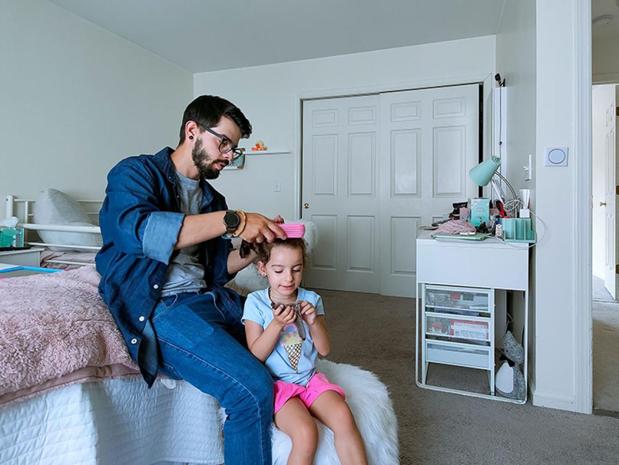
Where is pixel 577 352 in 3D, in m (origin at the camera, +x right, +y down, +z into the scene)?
(1.17, 0.52, 1.72)

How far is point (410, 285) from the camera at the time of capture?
12.8 ft

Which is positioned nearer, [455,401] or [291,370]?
[291,370]

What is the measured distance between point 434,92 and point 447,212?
3.78 feet

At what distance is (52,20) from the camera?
9.91 feet

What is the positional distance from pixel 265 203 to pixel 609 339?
129 inches

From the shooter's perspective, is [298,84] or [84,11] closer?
[84,11]

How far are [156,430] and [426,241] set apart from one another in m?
1.43

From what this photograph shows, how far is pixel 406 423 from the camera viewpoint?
1.65 meters

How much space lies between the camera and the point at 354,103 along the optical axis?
411cm

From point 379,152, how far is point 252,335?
3.27 meters

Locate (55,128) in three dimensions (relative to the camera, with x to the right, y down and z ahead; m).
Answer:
(-1.97, -0.80, 3.07)

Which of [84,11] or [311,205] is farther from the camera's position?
[311,205]

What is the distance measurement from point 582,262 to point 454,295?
555mm

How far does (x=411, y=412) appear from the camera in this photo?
174cm

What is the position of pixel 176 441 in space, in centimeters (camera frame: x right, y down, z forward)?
(-35, 55, 105)

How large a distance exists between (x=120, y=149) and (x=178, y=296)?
3.05 m

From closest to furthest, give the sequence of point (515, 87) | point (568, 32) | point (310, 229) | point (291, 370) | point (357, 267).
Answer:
point (291, 370), point (568, 32), point (515, 87), point (310, 229), point (357, 267)

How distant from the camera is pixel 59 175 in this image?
311cm

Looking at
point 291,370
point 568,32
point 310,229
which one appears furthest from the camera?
point 310,229

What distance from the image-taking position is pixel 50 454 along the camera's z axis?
2.59ft

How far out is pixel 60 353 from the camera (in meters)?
0.80

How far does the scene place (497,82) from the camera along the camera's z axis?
321 cm
